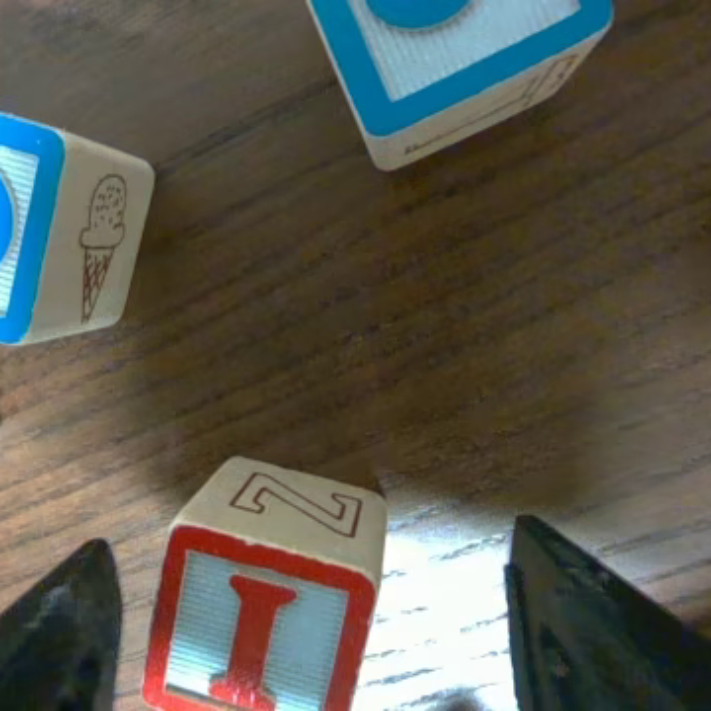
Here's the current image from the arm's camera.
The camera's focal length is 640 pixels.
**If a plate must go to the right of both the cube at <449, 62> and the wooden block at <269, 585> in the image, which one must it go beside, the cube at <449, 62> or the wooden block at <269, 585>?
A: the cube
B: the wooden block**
A

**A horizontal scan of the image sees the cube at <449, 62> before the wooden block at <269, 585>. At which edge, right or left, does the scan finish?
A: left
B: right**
A

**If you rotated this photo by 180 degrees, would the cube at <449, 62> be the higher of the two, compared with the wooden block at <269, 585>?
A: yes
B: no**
B

